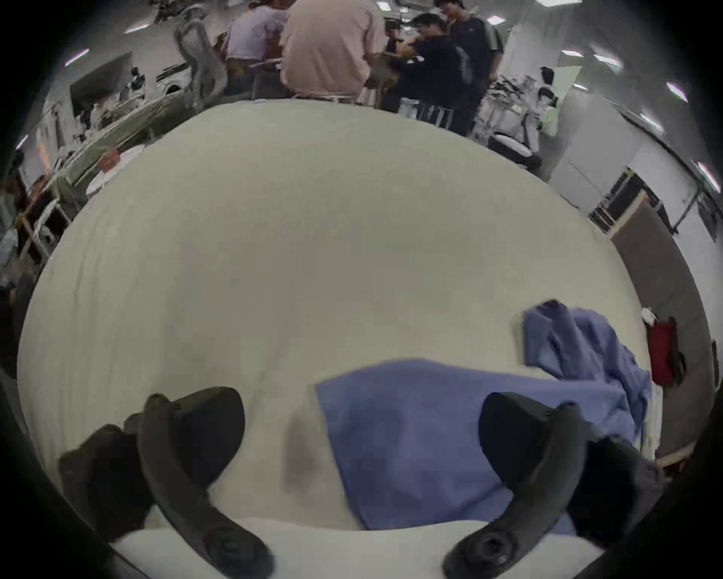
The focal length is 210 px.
The estimated depth of pixel <253, 218> from the camera is 0.217 meters.
Between pixel <467, 253> and pixel <498, 136>, the nearer to the camera turns out to be pixel <467, 253>.
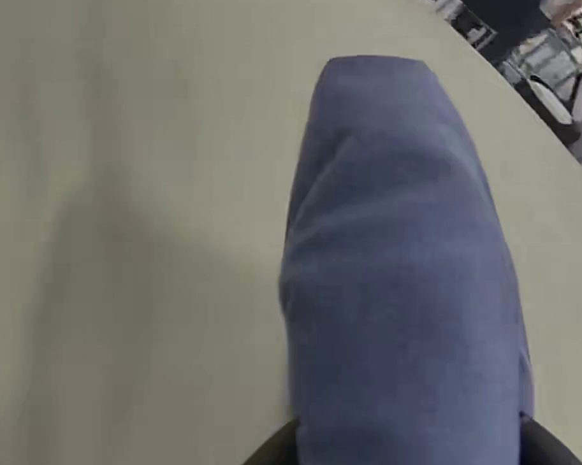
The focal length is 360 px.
The estimated depth of pixel <133, 23> from the camera is 0.245 meters.
Between pixel <554, 414> and pixel <146, 228>, the nearer to the camera turns out to be pixel <146, 228>.
